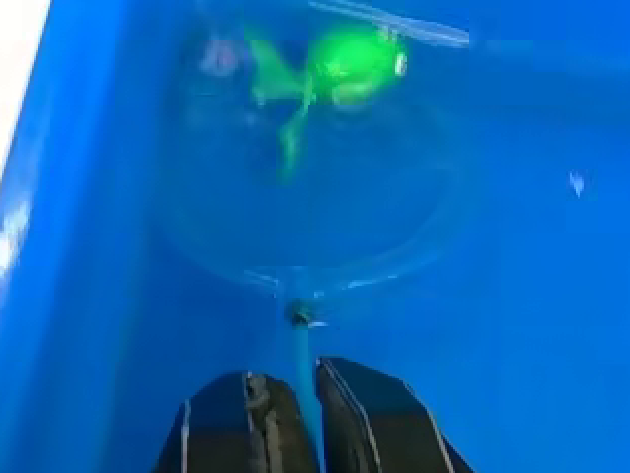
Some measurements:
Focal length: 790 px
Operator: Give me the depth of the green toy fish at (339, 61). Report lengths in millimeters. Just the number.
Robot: 171
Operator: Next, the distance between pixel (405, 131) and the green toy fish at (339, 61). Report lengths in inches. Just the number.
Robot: 0.8
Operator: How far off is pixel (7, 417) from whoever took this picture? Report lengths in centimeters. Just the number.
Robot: 7.9
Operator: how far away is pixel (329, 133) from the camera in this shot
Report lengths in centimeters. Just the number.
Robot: 16.7
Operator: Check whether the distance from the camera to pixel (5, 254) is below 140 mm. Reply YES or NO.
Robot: YES
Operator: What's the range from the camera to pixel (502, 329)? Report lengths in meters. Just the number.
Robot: 0.157
